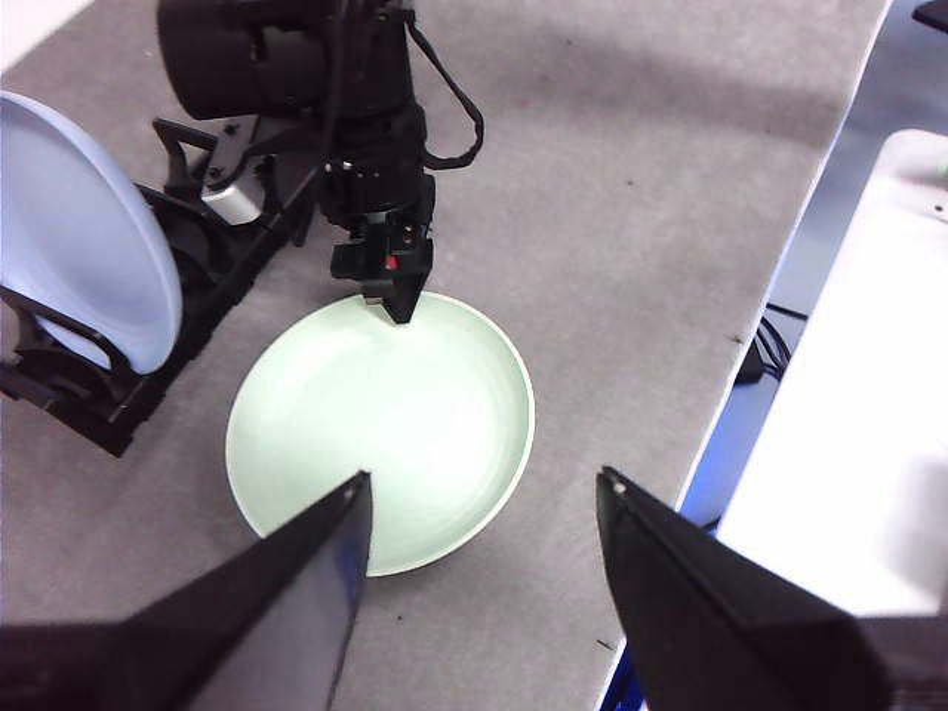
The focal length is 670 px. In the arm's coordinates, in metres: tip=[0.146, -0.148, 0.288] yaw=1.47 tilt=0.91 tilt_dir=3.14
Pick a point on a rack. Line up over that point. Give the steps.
Rack: at (89, 402)
Going straight down, the gripper lands at: (552, 670)
Offset right in the picture ≈ -0.309 m
Offset up in the picture ≈ 0.173 m
Picture right, in the arm's axes = (cos(yaw), sin(yaw)) = (cos(1.47), sin(1.47)) = (0.101, 0.995)
Picture up, in the arm's axes = (-sin(yaw), cos(yaw)) = (-0.995, 0.101)
Move = offset right * picture right + offset up * picture up = -0.309 * (0.101, 0.995) + 0.173 * (-0.995, 0.101) = (-0.203, -0.290) m
Goal = tip + move = (0.146, -0.148) + (-0.203, -0.290) = (-0.057, -0.438) m
Distance to move = sqrt((-0.203)^2 + (-0.290)^2) = 0.354 m
Lined up before moving (within 0.02 m)? 0.354 >= 0.02, so no
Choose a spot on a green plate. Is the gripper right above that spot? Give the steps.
Green plate: at (387, 430)
Going straight down, the gripper lands at: (552, 670)
Offset right in the picture ≈ -0.102 m
Offset up in the picture ≈ 0.148 m
Picture right, in the arm's axes = (cos(yaw), sin(yaw)) = (cos(1.47), sin(1.47)) = (0.101, 0.995)
Picture up, in the arm's axes = (-sin(yaw), cos(yaw)) = (-0.995, 0.101)
Move = offset right * picture right + offset up * picture up = -0.102 * (0.101, 0.995) + 0.148 * (-0.995, 0.101) = (-0.158, -0.087) m
Goal = tip + move = (0.146, -0.148) + (-0.158, -0.087) = (-0.012, -0.235) m
Distance to move = sqrt((-0.158)^2 + (-0.087)^2) = 0.180 m
Lined up (within 0.02 m)? 0.180 >= 0.02, so no
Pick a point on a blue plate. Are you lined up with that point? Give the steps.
Blue plate: at (74, 222)
Going straight down, the gripper lands at: (552, 670)
Offset right in the picture ≈ -0.297 m
Offset up in the picture ≈ 0.266 m
Picture right, in the arm's axes = (cos(yaw), sin(yaw)) = (cos(1.47), sin(1.47)) = (0.101, 0.995)
Picture up, in the arm's axes = (-sin(yaw), cos(yaw)) = (-0.995, 0.101)
Move = offset right * picture right + offset up * picture up = -0.297 * (0.101, 0.995) + 0.266 * (-0.995, 0.101) = (-0.295, -0.269) m
Goal = tip + move = (0.146, -0.148) + (-0.295, -0.269) = (-0.149, -0.417) m
Distance to move = sqrt((-0.295)^2 + (-0.269)^2) = 0.399 m
Lined up (within 0.02 m)? 0.399 >= 0.02, so no
